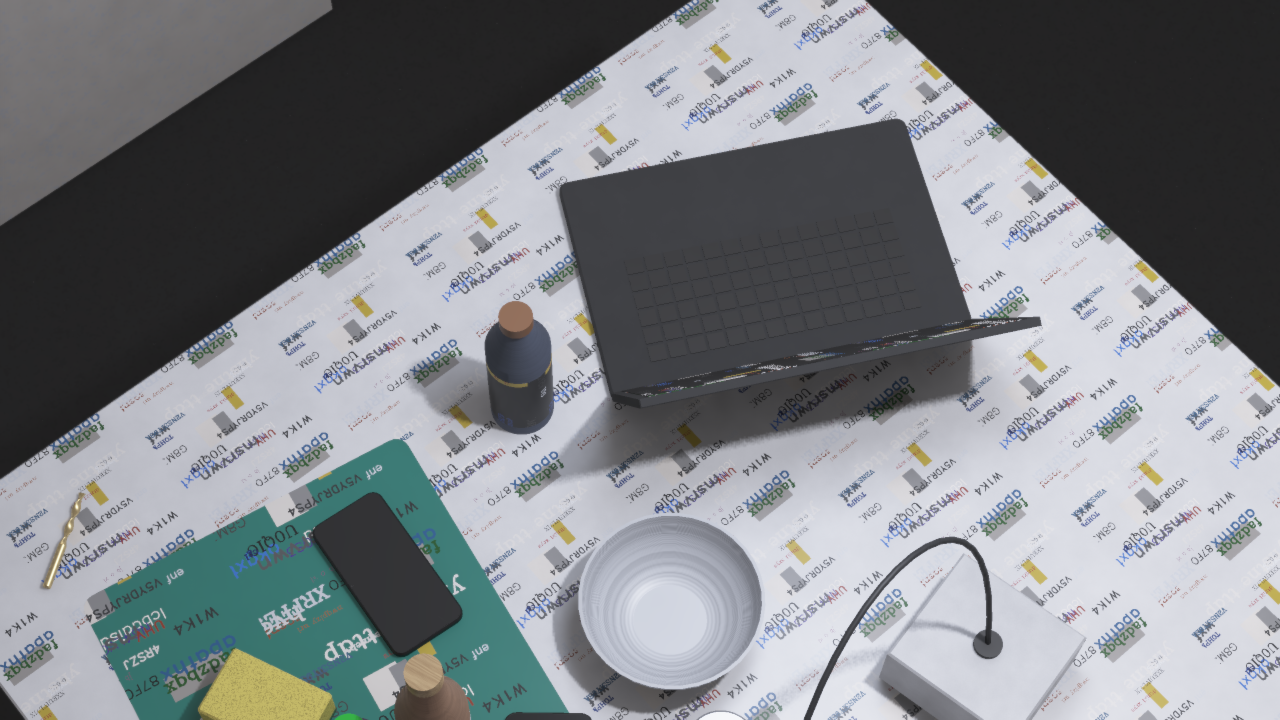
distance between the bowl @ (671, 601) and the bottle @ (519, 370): 25 cm.
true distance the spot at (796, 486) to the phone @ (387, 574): 38 cm.
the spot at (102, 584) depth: 199 cm.
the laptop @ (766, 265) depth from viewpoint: 213 cm.
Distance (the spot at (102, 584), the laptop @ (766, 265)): 68 cm.
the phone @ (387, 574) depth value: 199 cm.
